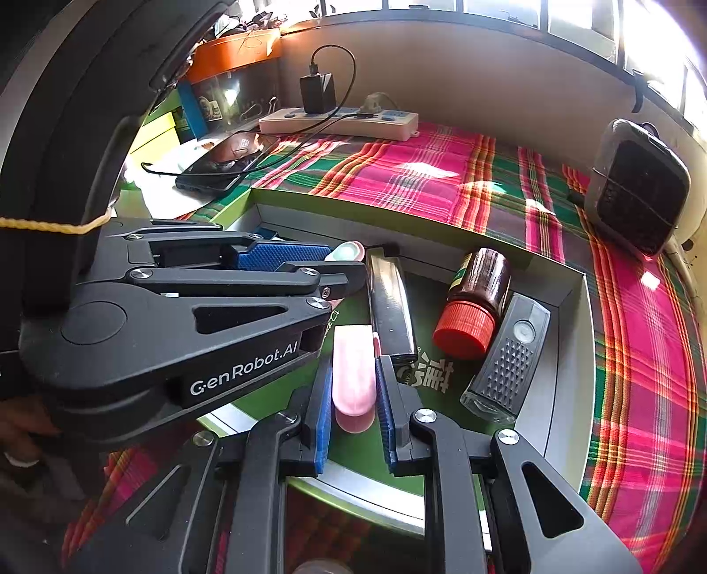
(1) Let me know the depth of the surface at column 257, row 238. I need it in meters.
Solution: around 0.128 meters
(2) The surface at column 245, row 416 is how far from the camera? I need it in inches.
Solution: around 4.7 inches
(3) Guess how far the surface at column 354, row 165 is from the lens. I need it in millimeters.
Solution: around 259 millimeters
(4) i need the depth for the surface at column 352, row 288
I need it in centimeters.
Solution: around 13.7 centimeters
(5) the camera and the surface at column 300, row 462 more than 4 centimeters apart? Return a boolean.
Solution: true
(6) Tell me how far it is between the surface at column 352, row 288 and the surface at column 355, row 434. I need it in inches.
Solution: around 2.8 inches
